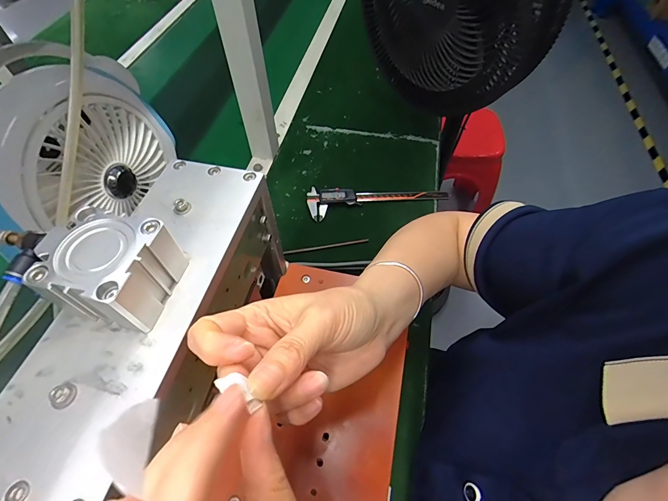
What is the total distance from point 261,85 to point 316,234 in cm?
23.7

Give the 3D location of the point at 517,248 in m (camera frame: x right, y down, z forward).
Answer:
(0.162, -0.002, 0.305)

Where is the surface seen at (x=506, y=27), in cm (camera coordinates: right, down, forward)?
(24.1, -31.0, 48.3)

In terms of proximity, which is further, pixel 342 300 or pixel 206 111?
pixel 206 111

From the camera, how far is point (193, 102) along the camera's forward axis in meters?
0.817

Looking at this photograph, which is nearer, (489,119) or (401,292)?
(401,292)

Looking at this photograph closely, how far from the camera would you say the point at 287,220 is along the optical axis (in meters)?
0.555

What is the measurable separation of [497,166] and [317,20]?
75.3cm

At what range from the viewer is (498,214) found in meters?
0.343

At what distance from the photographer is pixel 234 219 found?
242 mm

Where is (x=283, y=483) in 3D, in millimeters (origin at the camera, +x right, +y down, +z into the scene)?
(-20, 93, 138)

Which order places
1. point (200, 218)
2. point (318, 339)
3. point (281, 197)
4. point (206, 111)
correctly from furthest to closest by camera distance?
point (206, 111)
point (281, 197)
point (200, 218)
point (318, 339)

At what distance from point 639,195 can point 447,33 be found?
0.399m

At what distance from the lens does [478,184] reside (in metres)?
1.198

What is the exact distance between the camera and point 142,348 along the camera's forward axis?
194mm

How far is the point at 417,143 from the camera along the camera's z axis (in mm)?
659

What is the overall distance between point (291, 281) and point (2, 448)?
9.53 inches

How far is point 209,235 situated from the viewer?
237mm

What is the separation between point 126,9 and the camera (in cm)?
99.8

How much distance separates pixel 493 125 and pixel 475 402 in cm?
114.5

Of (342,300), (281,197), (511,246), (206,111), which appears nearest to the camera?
(342,300)

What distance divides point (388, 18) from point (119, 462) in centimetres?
68.8
